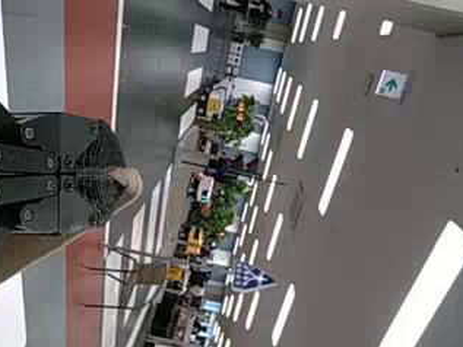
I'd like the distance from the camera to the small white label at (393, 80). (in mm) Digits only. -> 2869
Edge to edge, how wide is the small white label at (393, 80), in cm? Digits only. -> 23.8
